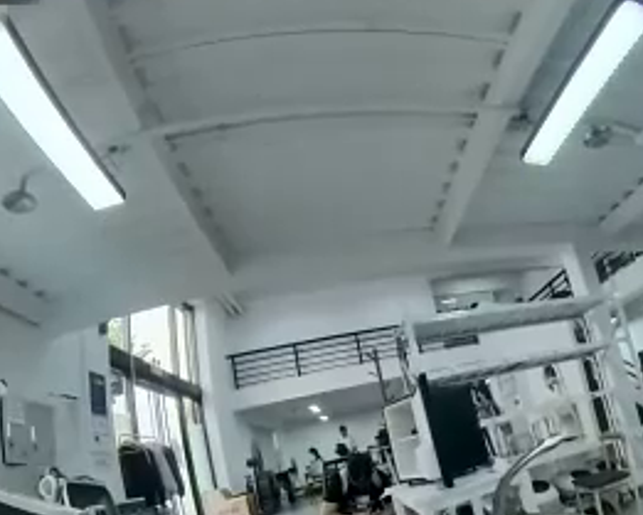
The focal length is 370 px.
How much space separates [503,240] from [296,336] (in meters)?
4.351

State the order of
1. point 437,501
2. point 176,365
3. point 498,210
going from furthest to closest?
point 176,365 → point 498,210 → point 437,501

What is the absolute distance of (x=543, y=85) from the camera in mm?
2099

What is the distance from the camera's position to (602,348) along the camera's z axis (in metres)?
2.533

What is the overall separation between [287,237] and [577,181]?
2597mm

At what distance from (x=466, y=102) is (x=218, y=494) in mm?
6806

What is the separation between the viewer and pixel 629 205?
302.0 centimetres

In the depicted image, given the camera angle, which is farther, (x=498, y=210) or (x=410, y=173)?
(x=498, y=210)

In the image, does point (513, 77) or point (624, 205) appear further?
point (624, 205)

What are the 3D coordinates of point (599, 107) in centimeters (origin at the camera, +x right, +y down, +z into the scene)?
(173.6, -120.1, 216.5)

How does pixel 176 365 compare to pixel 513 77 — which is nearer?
pixel 513 77

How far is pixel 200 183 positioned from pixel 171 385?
4915 millimetres

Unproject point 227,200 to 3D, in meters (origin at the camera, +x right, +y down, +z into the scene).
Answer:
(-0.677, -0.414, 3.015)

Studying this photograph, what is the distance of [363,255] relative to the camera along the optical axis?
3.509 m

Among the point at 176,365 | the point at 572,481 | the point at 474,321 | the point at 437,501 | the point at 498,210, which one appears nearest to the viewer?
the point at 437,501

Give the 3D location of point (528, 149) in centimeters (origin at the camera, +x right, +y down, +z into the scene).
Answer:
(116.5, -73.5, 210.8)

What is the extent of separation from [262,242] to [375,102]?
1.658 m

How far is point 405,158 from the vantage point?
9.056 ft

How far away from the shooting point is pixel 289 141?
2575 millimetres

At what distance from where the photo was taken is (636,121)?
7.240 feet

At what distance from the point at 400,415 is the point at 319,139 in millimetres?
1775

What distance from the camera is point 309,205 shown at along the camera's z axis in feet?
10.382

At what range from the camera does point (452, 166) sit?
9.257ft
